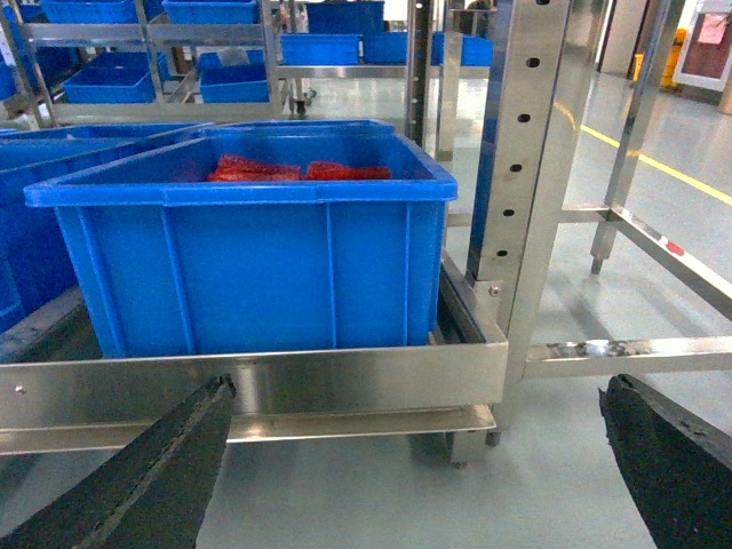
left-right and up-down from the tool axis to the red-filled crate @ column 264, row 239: Left by 10.5 centimeters and down by 9.0 centimeters
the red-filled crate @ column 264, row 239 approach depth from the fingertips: 27.3 centimeters
